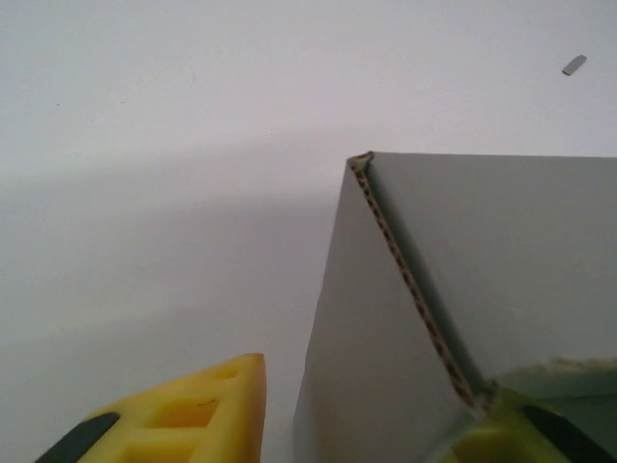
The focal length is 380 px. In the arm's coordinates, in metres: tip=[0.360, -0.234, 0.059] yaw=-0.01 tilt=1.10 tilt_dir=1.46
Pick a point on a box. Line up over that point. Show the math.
Box: at (469, 286)
Going straight down, the gripper lands at: (286, 409)
Gap right in the picture ≈ 0.012 m
Gap up in the picture ≈ -0.002 m
Picture right, in the arm's axes = (cos(yaw), sin(yaw)) = (cos(-0.01), sin(-0.01)) = (1.000, -0.010)
Picture up, in the arm's axes = (-sin(yaw), cos(yaw)) = (0.010, 1.000)
Move = gap right × picture right + gap up × picture up = 0.012 × (1.000, -0.010) + (-0.002) × (0.010, 1.000) = (0.012, -0.002) m
Goal = tip + move = (0.360, -0.234) + (0.012, -0.002) = (0.372, -0.236) m
Length of the move = √(0.012² + (-0.002)²) = 0.012 m
Lined up already (within 0.02 m)? 0.012 < 0.02, so yes
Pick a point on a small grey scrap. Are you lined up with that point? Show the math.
Small grey scrap: at (581, 58)
Going straight down, the gripper lands at: (286, 409)
Gap right in the picture ≈ 0.228 m
Gap up in the picture ≈ 0.269 m
Picture right, in the arm's axes = (cos(yaw), sin(yaw)) = (cos(-0.01), sin(-0.01)) = (1.000, -0.010)
Picture up, in the arm's axes = (-sin(yaw), cos(yaw)) = (0.010, 1.000)
Move = gap right × picture right + gap up × picture up = 0.228 × (1.000, -0.010) + 0.269 × (0.010, 1.000) = (0.231, 0.267) m
Goal = tip + move = (0.360, -0.234) + (0.231, 0.267) = (0.591, 0.033) m
Length of the move = √(0.231² + 0.267²) = 0.353 m
Lined up (within 0.02 m)? 0.353 ≥ 0.02, so no
